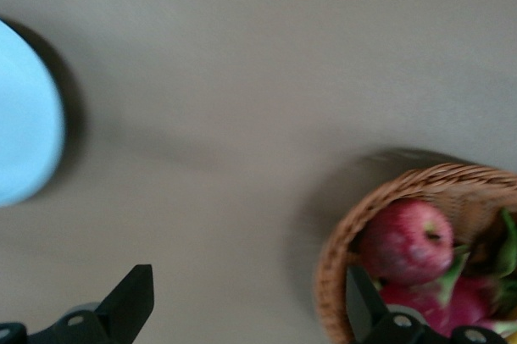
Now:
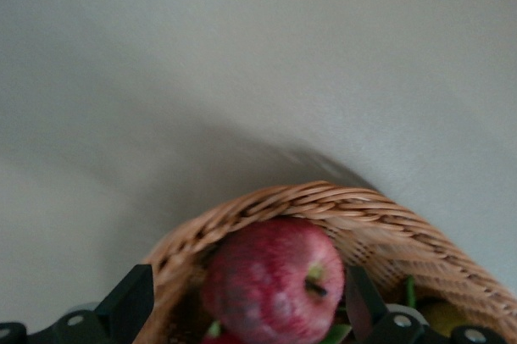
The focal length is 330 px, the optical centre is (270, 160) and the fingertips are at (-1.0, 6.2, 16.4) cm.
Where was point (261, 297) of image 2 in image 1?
[402, 251]
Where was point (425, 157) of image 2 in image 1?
[478, 119]
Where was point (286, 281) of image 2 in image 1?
[413, 238]
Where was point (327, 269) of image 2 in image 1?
[435, 222]
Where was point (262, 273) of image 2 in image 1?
[397, 237]
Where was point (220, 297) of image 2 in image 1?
[377, 260]
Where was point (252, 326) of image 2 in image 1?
[403, 269]
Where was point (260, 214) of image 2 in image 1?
[381, 204]
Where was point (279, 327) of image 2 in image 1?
[419, 264]
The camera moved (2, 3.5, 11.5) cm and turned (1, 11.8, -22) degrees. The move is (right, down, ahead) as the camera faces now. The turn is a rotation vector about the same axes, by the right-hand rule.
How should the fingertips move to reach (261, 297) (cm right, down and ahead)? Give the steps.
Same point in image 1: (402, 251)
Lens distortion: small, but the shift is too small to rely on once the turn is undone
Depth ≈ 16.5 cm
Right of the camera = (x - centre x) · depth / focal length = (261 - 270) · 16.5 / 330 = -0.5 cm
Down from the camera = (y - centre y) · depth / focal length = (297 - 160) · 16.5 / 330 = 6.8 cm
From the fingertips = (right, down, depth) - fingertips = (-0.5, 6.8, 16.5) - (-1.0, 6.2, 16.4) = (0.5, 0.6, 0.1) cm
Between the fingers? yes
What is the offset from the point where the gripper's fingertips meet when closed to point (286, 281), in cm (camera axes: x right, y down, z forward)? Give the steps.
Same point in image 1: (413, 238)
Lens distortion: small, but the shift is too small to rely on once the turn is undone
Depth ≈ 16.7 cm
Right of the camera = (x - centre x) · depth / focal length = (286 - 270) · 16.7 / 330 = 0.8 cm
Down from the camera = (y - centre y) · depth / focal length = (281 - 160) · 16.7 / 330 = 6.1 cm
From the fingertips = (right, down, depth) - fingertips = (0.8, 6.1, 16.7) - (-1.0, 6.2, 16.4) = (1.8, -0.1, 0.3) cm
Between the fingers? yes
